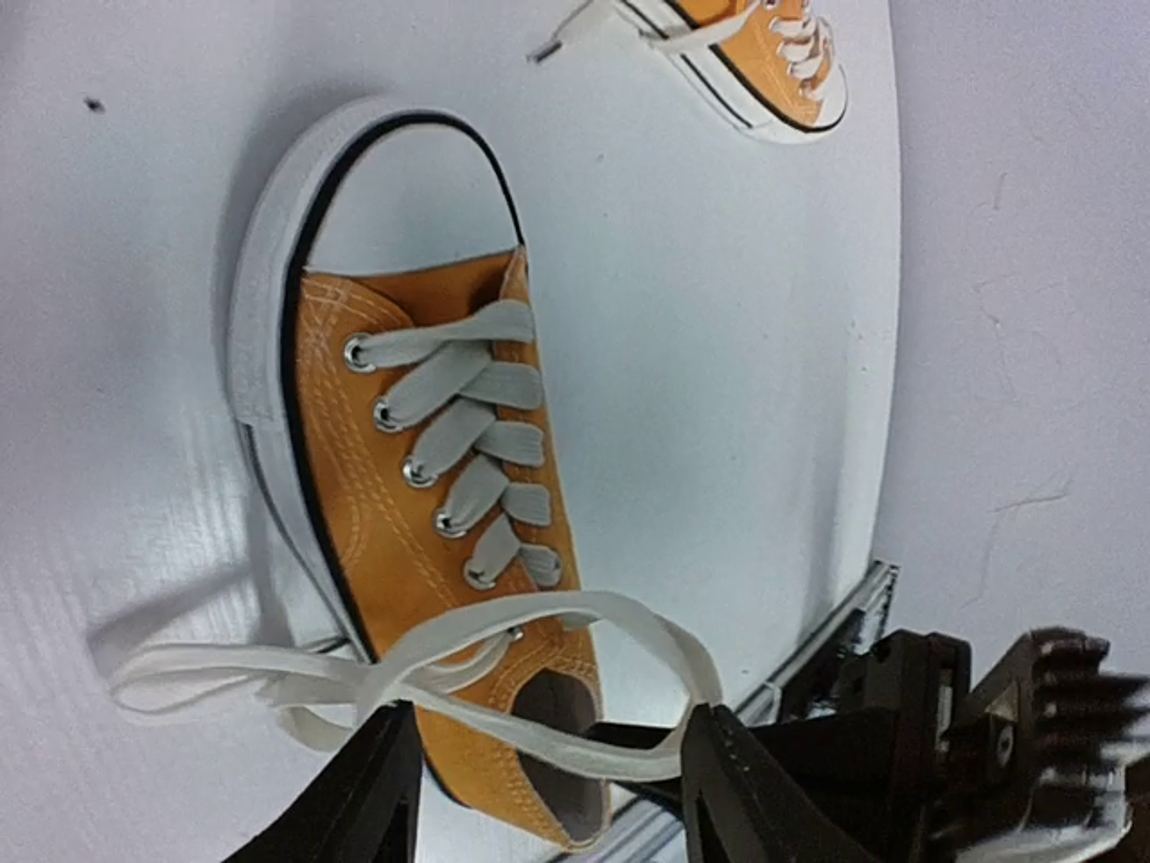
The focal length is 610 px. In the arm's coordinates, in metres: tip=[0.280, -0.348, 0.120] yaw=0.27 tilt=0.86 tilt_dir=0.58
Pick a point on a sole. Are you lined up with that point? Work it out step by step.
Sole: pixel (705, 71)
Going straight down, the gripper lands at: (309, 563)
Gap right in the image ≈ 0.199 m
Gap up in the image ≈ 0.180 m
Image right, in the arm's axes = (cos(yaw), sin(yaw)) = (cos(0.27), sin(0.27)) = (0.964, 0.267)
Image up, in the arm's axes = (-sin(yaw), cos(yaw)) = (-0.267, 0.964)
Move = gap right · image right + gap up · image up = 0.199 · (0.964, 0.267) + 0.180 · (-0.267, 0.964) = (0.144, 0.227) m
Goal = tip + move = (0.280, -0.348) + (0.144, 0.227) = (0.424, -0.121) m
Length of the move = √(0.144² + 0.227²) = 0.269 m
Lined up (within 0.02 m)? 0.269 ≥ 0.02, so no
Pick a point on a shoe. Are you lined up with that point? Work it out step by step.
Shoe: pixel (757, 58)
Going straight down, the gripper lands at: (309, 563)
Gap right in the image ≈ 0.216 m
Gap up in the image ≈ 0.189 m
Image right, in the arm's axes = (cos(yaw), sin(yaw)) = (cos(0.27), sin(0.27)) = (0.964, 0.267)
Image up, in the arm's axes = (-sin(yaw), cos(yaw)) = (-0.267, 0.964)
Move = gap right · image right + gap up · image up = 0.216 · (0.964, 0.267) + 0.189 · (-0.267, 0.964) = (0.158, 0.240) m
Goal = tip + move = (0.280, -0.348) + (0.158, 0.240) = (0.438, -0.108) m
Length of the move = √(0.158² + 0.240²) = 0.287 m
Lined up (within 0.02 m)? 0.287 ≥ 0.02, so no
